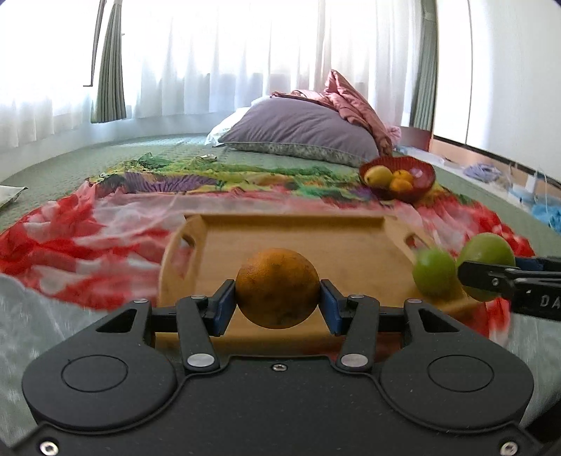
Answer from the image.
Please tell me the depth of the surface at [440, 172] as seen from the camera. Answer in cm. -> The surface at [440, 172] sits about 95.8 centimetres away.
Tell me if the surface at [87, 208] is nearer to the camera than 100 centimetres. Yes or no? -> Yes
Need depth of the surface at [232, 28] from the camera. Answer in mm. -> Maybe 1321 millimetres.
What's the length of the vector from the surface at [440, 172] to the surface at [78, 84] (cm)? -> Roughly 198.7 centimetres in a straight line.
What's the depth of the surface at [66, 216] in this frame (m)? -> About 0.377 metres.
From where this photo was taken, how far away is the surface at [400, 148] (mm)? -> The depth is 1396 millimetres.
